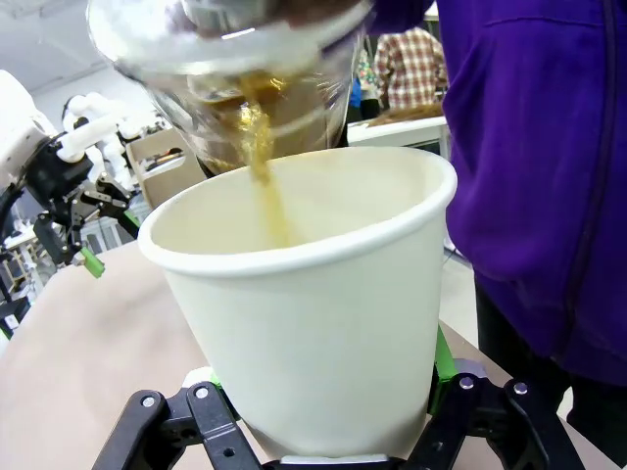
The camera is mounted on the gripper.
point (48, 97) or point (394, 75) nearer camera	point (394, 75)
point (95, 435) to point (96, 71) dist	6.05 meters
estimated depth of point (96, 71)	4.46 meters
